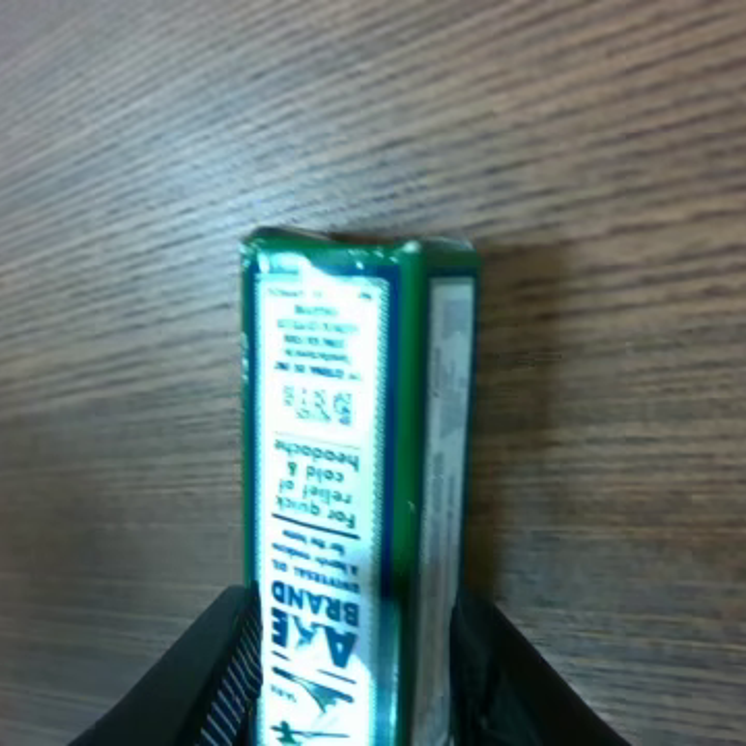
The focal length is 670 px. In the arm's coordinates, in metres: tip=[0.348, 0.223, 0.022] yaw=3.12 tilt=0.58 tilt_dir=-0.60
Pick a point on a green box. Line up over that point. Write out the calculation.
Green box: pixel (357, 309)
Where the gripper would land: (352, 617)
Error right in the image ≈ 0.003 m
Error up in the image ≈ 0.043 m
Image right, in the arm's axes = (cos(yaw), sin(yaw)) = (cos(3.12), sin(3.12)) = (-1.000, 0.022)
Image up, in the arm's axes = (-sin(yaw), cos(yaw)) = (-0.022, -1.000)
Move = error right * image right + error up * image up = 0.003 * (-1.000, 0.022) + 0.043 * (-0.022, -1.000) = (-0.004, -0.043) m
Target = tip + move = (0.348, 0.223) + (-0.004, -0.043) = (0.344, 0.180) m
Length of the move = sqrt((-0.004)^2 + (-0.043)^2) = 0.043 m
Lined up before the move (within 0.02 m)? 0.043 >= 0.02, so no
